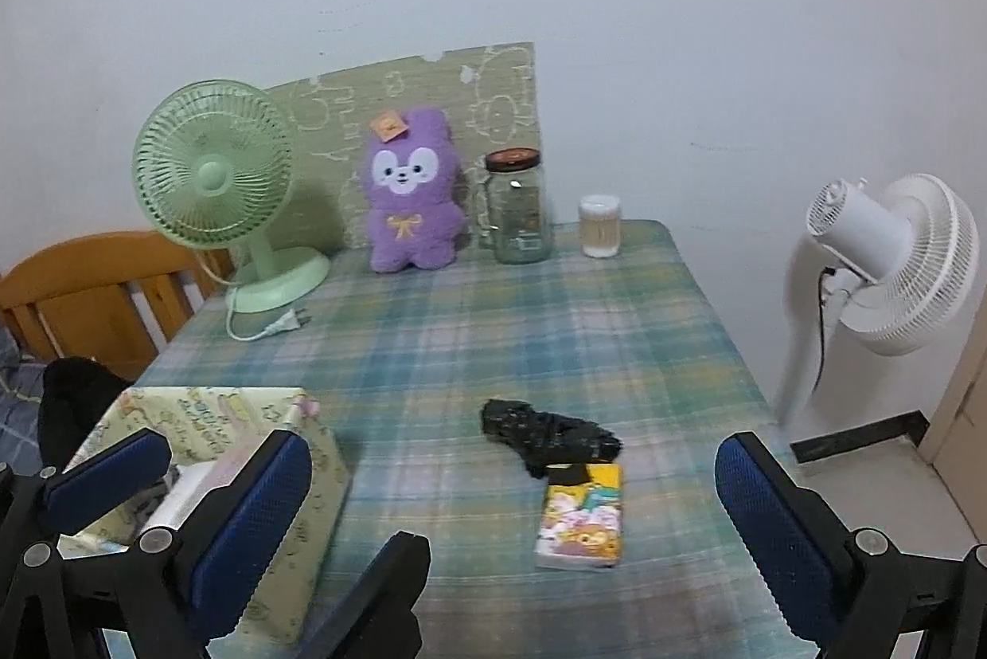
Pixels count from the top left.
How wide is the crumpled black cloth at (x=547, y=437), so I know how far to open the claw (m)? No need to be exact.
0.05 m

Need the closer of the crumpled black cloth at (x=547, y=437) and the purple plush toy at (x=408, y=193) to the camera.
the crumpled black cloth

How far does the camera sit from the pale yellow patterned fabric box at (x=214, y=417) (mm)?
323 mm

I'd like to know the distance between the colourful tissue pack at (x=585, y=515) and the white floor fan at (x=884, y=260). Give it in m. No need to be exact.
0.58 m

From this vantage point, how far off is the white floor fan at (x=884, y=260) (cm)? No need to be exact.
55 cm

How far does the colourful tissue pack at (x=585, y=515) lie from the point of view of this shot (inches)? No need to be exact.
11 in

